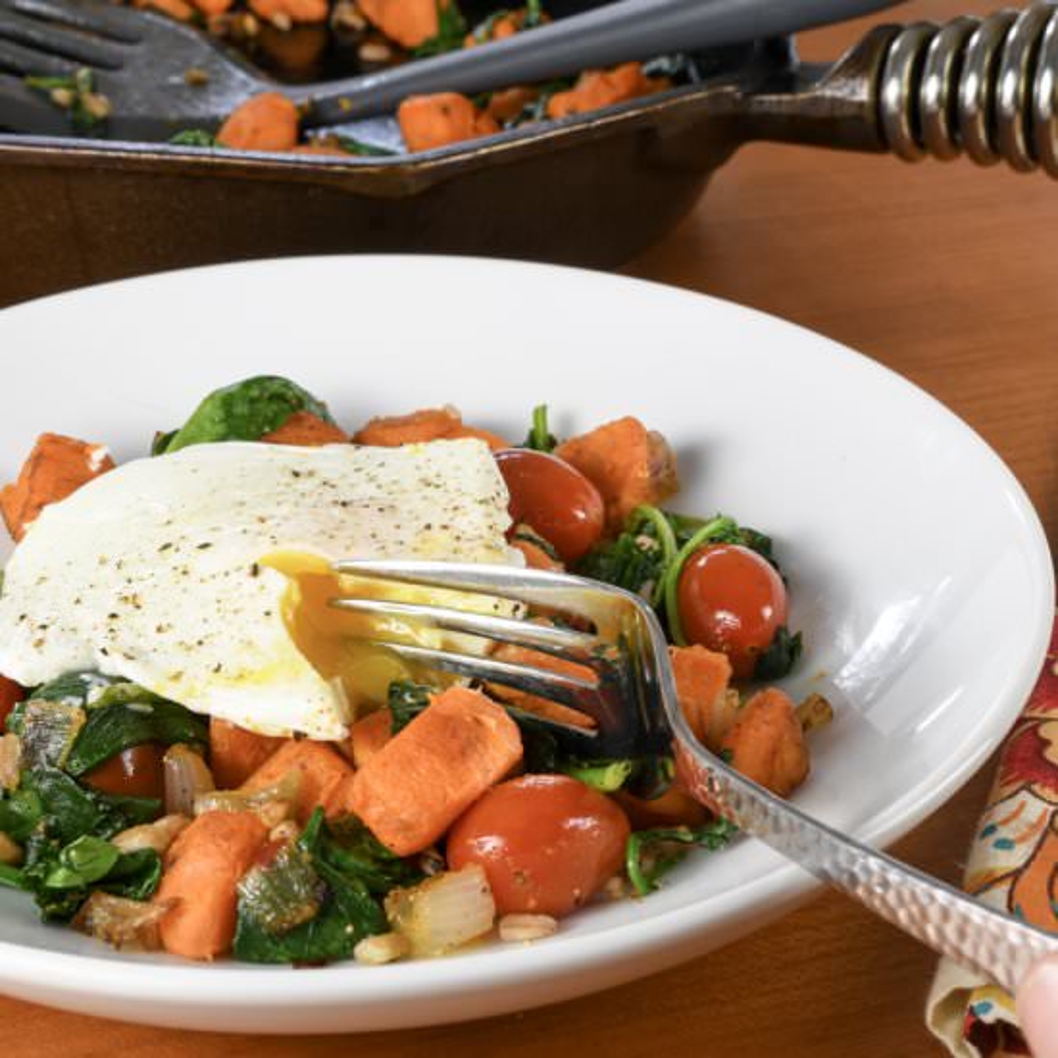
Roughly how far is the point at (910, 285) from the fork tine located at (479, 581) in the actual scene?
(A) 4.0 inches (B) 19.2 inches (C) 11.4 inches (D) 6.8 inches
C
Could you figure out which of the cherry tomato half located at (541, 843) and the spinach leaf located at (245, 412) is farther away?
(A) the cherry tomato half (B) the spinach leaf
B
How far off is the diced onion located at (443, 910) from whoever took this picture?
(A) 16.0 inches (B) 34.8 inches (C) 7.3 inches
A
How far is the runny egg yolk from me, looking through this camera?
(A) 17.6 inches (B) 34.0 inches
A
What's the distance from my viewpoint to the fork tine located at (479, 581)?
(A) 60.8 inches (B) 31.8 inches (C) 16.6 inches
C
